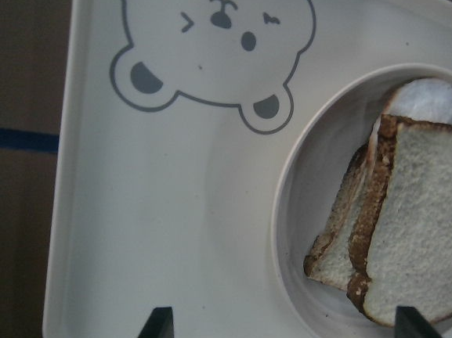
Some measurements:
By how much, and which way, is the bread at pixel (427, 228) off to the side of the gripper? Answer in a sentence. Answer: The side offset from the fingertips to the bread at pixel (427, 228) works out to 9.3 centimetres to the right.
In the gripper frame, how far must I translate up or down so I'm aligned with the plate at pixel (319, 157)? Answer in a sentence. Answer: Seen from the wrist camera, the plate at pixel (319, 157) sits off the gripper axis vertically, at 6.7 centimetres up.
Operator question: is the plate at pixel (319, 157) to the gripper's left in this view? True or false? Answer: false
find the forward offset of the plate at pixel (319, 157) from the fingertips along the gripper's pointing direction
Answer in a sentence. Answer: The axial distance from the jaws to the plate at pixel (319, 157) is 7.7 centimetres.
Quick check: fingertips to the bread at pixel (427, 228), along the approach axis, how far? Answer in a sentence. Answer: In the pointing direction, the distance still to close between the jaws and the bread at pixel (427, 228) is 6.5 centimetres.
